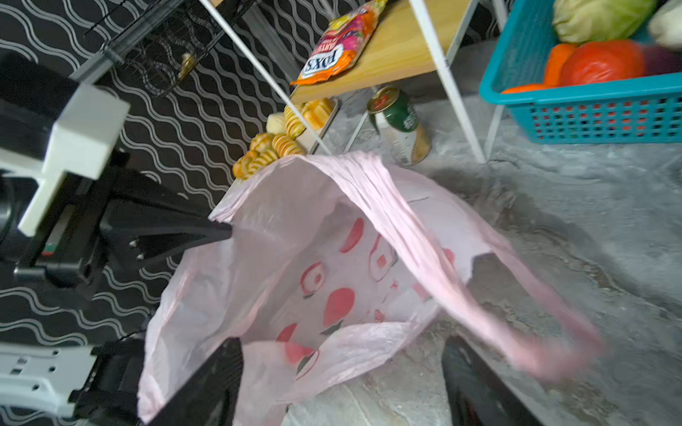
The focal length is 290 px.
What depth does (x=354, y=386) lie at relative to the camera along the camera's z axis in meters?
0.338

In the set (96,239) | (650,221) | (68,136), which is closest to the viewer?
(68,136)

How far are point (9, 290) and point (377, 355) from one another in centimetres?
68.7

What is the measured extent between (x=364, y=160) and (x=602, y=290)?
9.77 inches

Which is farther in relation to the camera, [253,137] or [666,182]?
[253,137]

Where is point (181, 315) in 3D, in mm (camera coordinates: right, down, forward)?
(-120, 71, 220)

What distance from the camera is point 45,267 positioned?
0.158m

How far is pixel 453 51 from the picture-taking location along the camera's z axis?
0.297 meters

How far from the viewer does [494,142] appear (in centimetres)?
40.0

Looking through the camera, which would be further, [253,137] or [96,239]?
[253,137]

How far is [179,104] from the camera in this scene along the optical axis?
68.4 centimetres

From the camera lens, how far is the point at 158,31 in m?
0.629

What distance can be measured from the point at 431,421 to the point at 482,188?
0.255 m

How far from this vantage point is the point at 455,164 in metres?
0.420

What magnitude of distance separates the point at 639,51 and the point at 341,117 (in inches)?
20.33

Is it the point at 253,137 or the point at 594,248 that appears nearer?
the point at 594,248

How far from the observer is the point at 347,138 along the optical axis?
62.2 centimetres

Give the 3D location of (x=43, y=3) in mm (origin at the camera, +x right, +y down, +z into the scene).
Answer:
(-548, -363, 497)

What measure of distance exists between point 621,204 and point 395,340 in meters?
0.261

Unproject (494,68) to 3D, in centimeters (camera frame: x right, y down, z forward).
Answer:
(18.2, -16.0, 32.3)

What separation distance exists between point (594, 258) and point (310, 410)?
33.8 centimetres

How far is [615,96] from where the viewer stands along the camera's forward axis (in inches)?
9.07

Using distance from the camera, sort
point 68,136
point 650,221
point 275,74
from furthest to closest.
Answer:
1. point 275,74
2. point 650,221
3. point 68,136
